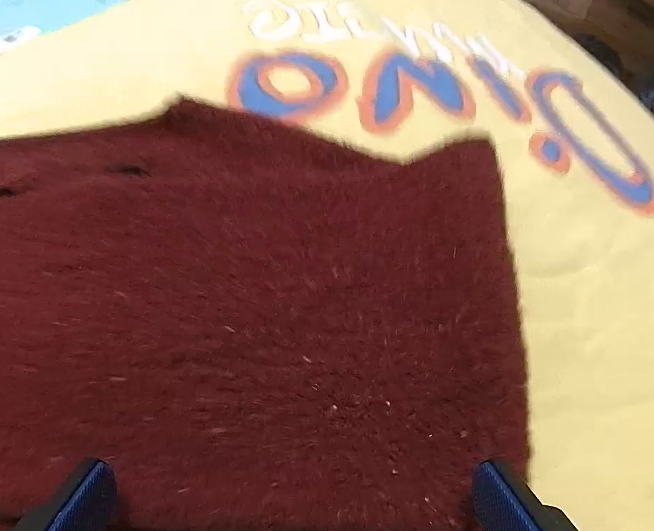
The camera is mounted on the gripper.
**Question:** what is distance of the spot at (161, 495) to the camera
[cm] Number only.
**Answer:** 10.7

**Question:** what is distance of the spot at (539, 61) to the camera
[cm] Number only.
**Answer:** 42.4

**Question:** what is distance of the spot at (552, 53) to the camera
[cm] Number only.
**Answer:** 46.8

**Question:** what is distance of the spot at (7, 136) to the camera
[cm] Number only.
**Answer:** 21.9

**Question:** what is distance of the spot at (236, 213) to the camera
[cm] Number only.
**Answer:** 17.1

